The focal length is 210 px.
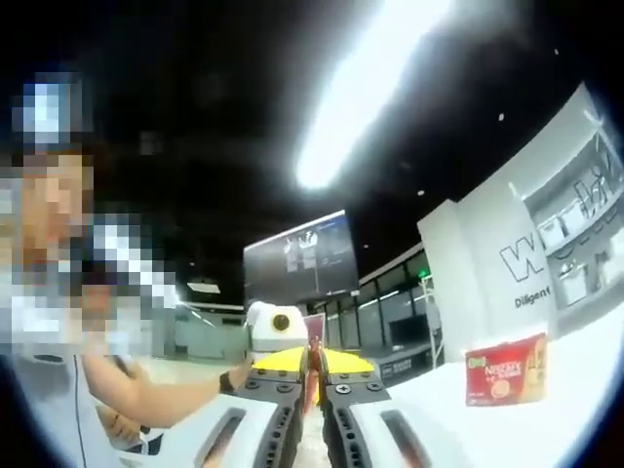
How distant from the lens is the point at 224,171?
6.530 feet

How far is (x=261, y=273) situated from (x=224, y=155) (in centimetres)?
156.4

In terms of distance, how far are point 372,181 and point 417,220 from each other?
1154 mm

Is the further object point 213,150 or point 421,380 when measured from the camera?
point 213,150

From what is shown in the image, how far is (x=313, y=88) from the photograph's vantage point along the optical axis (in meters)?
1.301

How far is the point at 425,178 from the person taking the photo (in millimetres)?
2128

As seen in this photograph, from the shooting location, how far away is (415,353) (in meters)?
2.099

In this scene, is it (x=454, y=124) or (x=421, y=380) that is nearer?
(x=421, y=380)

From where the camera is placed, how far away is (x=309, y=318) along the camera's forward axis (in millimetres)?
802

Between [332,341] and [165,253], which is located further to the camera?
[332,341]

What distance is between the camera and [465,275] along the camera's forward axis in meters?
2.056

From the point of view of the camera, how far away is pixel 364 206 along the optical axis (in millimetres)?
2574

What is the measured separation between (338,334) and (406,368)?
331.1cm

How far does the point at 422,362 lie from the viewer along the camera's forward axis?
2.072m

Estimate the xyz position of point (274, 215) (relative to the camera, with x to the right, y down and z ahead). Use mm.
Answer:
(-514, -491, 2678)

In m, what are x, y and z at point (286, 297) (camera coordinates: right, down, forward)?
(-0.112, 0.186, 0.834)

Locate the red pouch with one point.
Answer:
[315,343]

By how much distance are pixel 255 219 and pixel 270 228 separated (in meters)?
0.270

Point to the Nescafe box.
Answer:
[505, 369]
